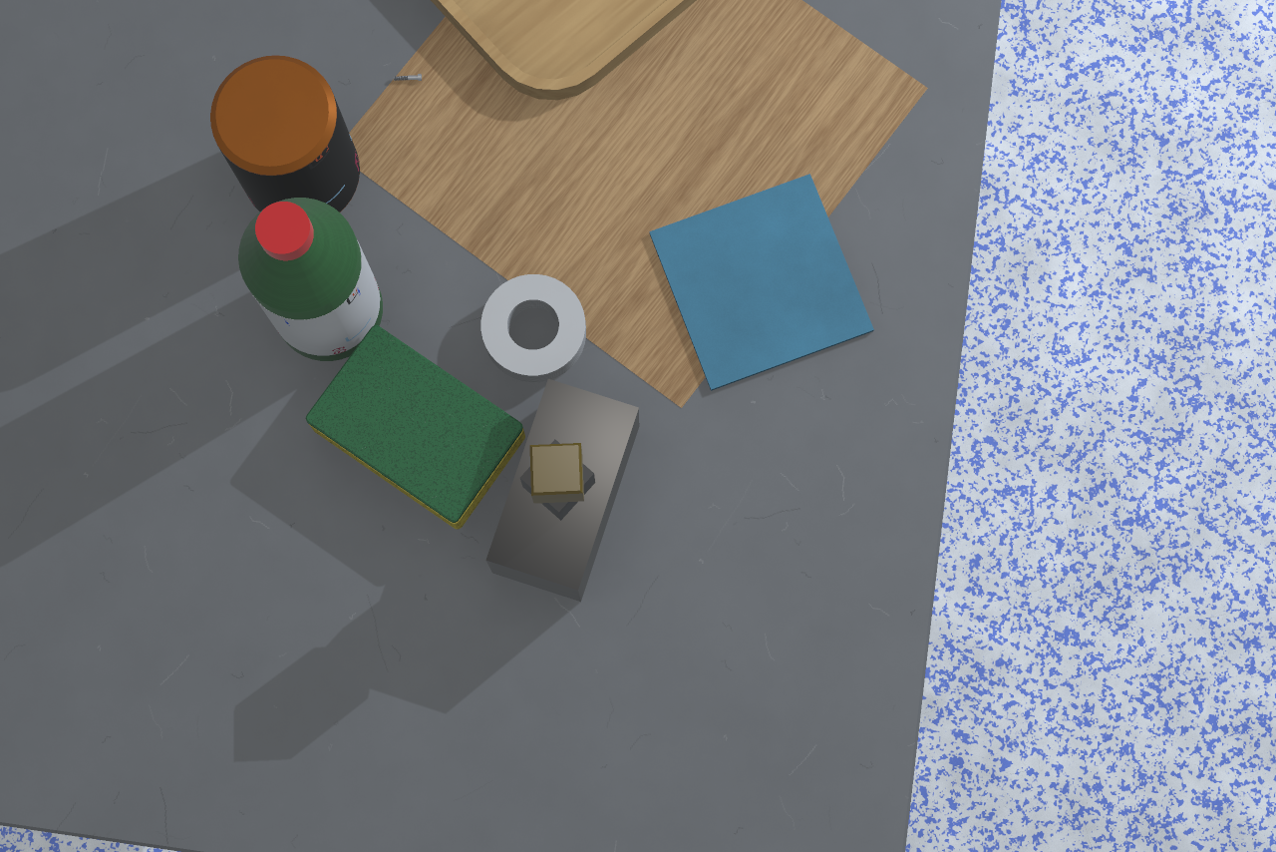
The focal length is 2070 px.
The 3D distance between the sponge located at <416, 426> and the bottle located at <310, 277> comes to 0.13 m.
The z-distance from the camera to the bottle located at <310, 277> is 1.16 m.
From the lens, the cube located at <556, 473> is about 1.16 m away.
